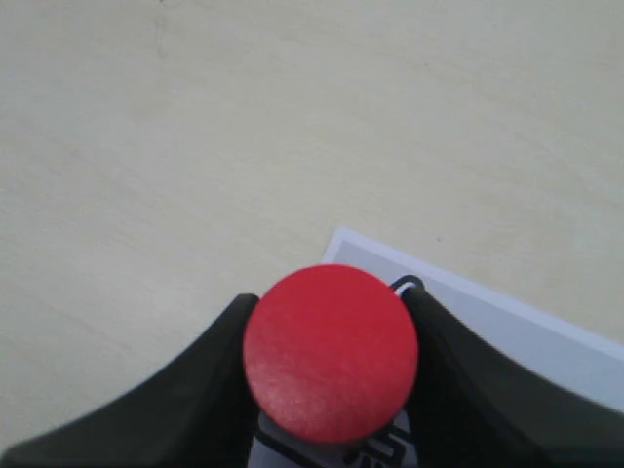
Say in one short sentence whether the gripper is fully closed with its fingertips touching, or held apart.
The black fingers are held apart, with a red round object between them in view.

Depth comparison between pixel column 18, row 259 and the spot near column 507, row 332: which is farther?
pixel column 18, row 259

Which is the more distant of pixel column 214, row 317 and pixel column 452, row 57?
pixel column 452, row 57

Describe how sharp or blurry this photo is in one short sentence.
The photo is rather soft and slightly blurry overall.

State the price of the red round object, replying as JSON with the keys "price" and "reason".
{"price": null, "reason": "The photo doesn't show what it cost."}

